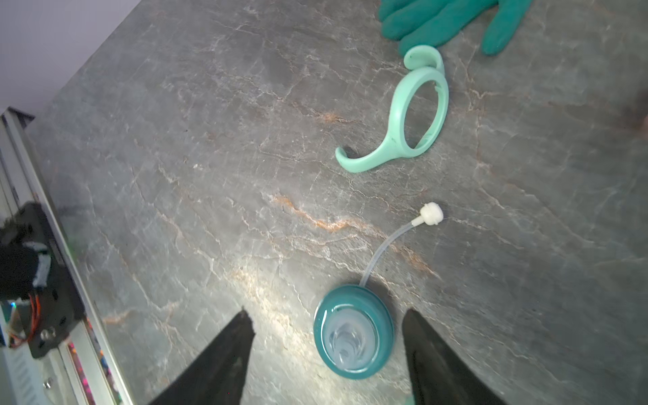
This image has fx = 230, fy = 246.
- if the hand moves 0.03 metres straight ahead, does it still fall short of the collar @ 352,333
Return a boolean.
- True
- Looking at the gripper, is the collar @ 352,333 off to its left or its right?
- Right.
